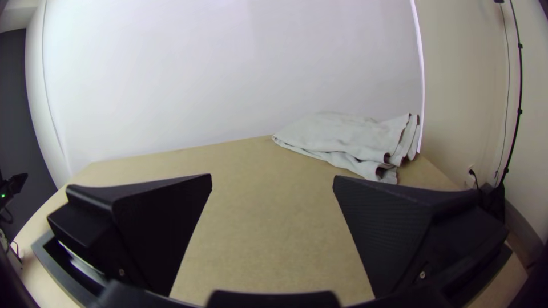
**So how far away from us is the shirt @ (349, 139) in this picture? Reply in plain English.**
Seen from the camera, the shirt @ (349, 139) lies at a depth of 37.4 centimeters.

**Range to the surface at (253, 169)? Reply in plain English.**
The depth at the surface at (253, 169) is 40.0 centimeters.

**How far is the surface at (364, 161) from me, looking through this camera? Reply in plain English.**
The z-distance from the camera to the surface at (364, 161) is 29.7 centimeters.

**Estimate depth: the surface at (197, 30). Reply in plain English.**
The distance between the lens and the surface at (197, 30) is 50.7 centimeters.

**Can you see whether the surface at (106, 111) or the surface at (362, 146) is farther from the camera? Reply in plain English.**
Looking at the surface at (106, 111) and the surface at (362, 146), the one further back is the surface at (106, 111).

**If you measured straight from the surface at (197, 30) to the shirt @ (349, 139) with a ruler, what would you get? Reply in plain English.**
The straight-line distance between the surface at (197, 30) and the shirt @ (349, 139) is 51.6 centimeters.

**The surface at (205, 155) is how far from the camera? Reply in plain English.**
The surface at (205, 155) is at a depth of 51.2 centimeters.

